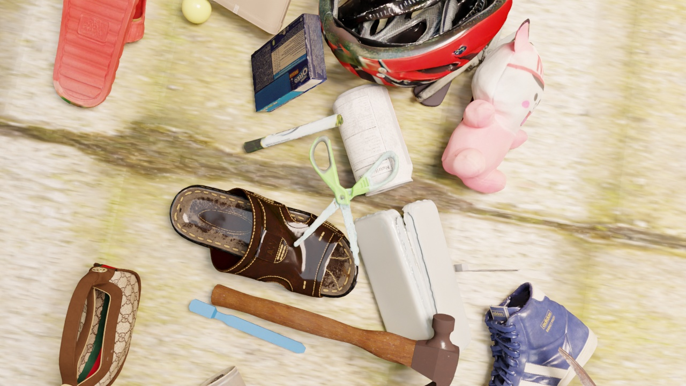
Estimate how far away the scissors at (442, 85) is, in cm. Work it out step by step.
Edges: (417, 101), (514, 35)
Physical size across the view ≈ 16.7 cm
Size in the image = sqrt((514 - 417)^2 + (101 - 35)^2) = 117 px
Focal length ≈ 490 px
Distance from the camera = focal length * physical size / size in the image = 490 * 16.7 / 117 = 69.9 cm
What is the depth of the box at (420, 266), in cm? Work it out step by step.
Edges: (419, 200), (462, 349)
Physical size across the view ≈ 20.8 cm
Size in the image = sqrt((462 - 419)^2 + (349 - 200)^2) = 155 px
Distance from the camera = focal length * physical size / size in the image = 490 * 20.8 / 155 = 65.8 cm
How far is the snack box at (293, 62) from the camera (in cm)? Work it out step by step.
Edges: (317, 15), (256, 110)
Physical size across the view ≈ 14.6 cm
Size in the image = sqrt((317 - 256)^2 + (110 - 15)^2) = 113 px
Distance from the camera = focal length * physical size / size in the image = 490 * 14.6 / 113 = 63.3 cm
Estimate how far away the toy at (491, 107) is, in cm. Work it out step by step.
Edges: (529, 19), (465, 184)
Physical size across the view ≈ 23.5 cm
Size in the image = sqrt((529 - 465)^2 + (184 - 19)^2) = 177 px
Distance from the camera = focal length * physical size / size in the image = 490 * 23.5 / 177 = 65.1 cm
